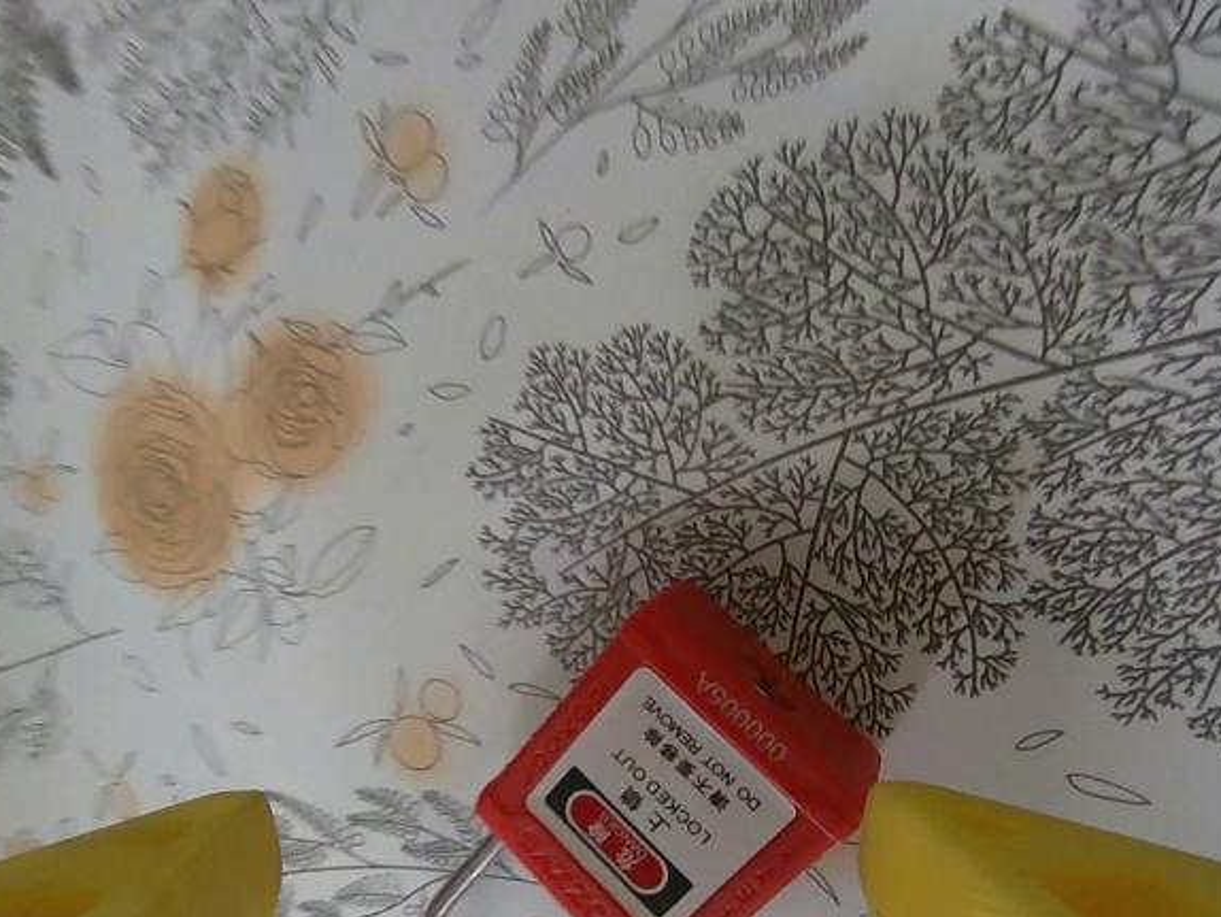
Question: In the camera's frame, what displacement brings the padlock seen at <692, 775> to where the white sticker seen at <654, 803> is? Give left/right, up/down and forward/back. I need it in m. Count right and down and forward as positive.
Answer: (-0.005, +0.005, +0.003)

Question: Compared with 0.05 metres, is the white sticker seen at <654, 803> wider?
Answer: no

